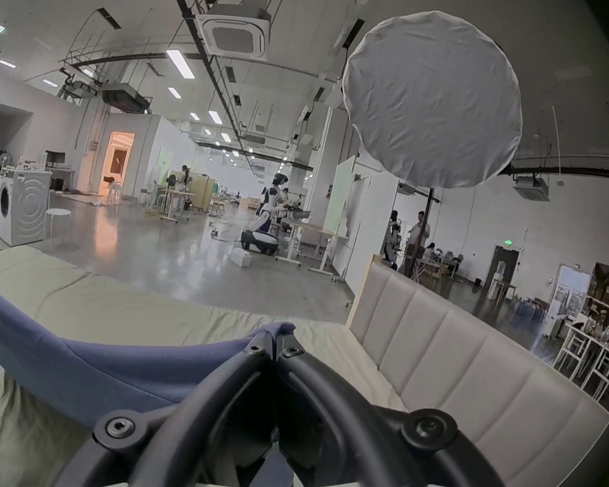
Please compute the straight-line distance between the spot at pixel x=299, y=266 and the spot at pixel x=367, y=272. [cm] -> 292.5 centimetres
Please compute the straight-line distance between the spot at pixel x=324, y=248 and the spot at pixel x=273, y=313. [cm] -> 361.1 centimetres
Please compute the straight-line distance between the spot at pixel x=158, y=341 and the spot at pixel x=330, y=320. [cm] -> 181.1 centimetres
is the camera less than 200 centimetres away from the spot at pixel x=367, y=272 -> Yes
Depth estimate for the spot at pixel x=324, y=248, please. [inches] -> 215.9 inches
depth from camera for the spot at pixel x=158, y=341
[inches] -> 22.1 inches
